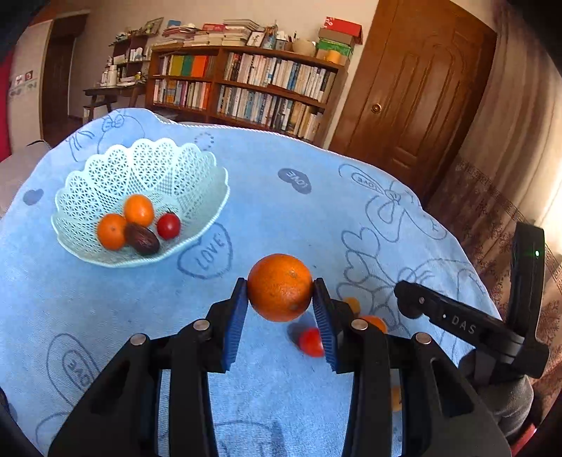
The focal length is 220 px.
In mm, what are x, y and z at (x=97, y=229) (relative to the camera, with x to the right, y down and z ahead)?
(-190, -2, 167)

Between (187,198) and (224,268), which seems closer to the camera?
(224,268)

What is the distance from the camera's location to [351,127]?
1270 millimetres

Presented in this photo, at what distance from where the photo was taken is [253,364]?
152 millimetres

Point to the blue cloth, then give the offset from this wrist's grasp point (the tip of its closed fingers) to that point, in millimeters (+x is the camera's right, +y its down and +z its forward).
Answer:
[291, 218], offset (18, -52, 175)

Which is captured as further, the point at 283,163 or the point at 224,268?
the point at 283,163

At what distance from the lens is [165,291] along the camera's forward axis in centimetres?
17.6

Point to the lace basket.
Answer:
(197, 168)

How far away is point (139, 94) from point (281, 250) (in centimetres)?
212.3

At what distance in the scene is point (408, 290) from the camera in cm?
17.5

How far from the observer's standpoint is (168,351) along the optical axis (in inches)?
2.48

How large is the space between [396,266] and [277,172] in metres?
0.266

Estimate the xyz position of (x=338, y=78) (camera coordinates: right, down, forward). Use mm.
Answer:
(340, -864, 970)

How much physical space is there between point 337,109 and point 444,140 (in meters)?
0.773

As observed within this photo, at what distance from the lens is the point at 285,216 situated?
1.006 ft

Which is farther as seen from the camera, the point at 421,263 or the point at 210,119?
the point at 210,119

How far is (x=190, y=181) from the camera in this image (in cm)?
27.4

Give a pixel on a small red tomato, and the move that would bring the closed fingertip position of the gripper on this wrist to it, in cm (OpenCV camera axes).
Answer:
[168, 226], offset (-11.7, -3.9, 7.8)

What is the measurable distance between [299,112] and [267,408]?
137.1 centimetres

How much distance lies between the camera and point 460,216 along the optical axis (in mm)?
841
